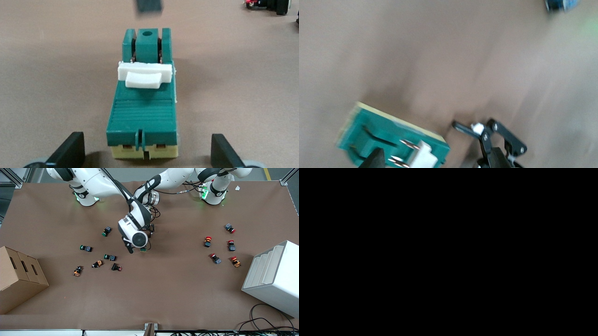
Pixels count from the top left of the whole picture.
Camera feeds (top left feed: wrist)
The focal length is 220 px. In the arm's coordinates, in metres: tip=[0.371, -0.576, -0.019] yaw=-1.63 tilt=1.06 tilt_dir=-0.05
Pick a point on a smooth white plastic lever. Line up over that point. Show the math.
Smooth white plastic lever: at (145, 75)
Where the gripper would land: (147, 145)
Error right in the picture ≈ 0.001 m
Error up in the picture ≈ 0.026 m
Picture right, in the arm's axes = (cos(yaw), sin(yaw)) = (cos(-1.63), sin(-1.63)) = (-0.059, -0.998)
Picture up, in the arm's axes = (-sin(yaw), cos(yaw)) = (0.998, -0.059)
Move = error right · picture right + error up · picture up = 0.001 · (-0.059, -0.998) + 0.026 · (0.998, -0.059) = (0.026, -0.003) m
Goal = tip + move = (0.371, -0.576) + (0.026, -0.003) = (0.397, -0.579) m
Distance to move = √(0.026² + (-0.003)²) = 0.026 m
Lined up to begin with (within 0.02 m)? 0.026 ≥ 0.02, so no
